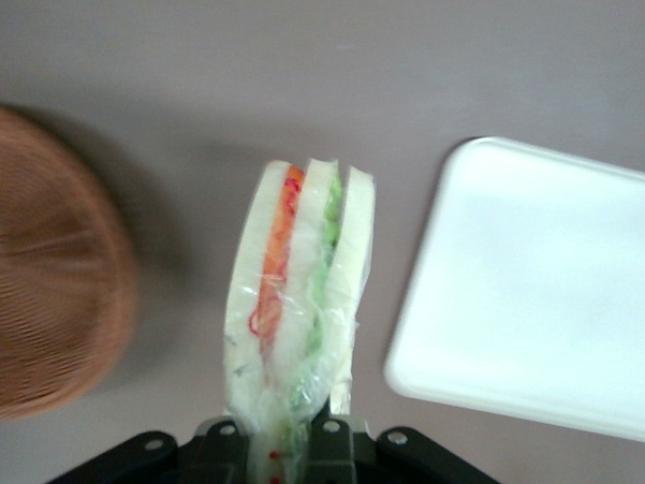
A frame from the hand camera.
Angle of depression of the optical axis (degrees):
73
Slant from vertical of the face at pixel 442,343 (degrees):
89
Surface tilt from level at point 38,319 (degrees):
7
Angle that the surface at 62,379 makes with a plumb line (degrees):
41
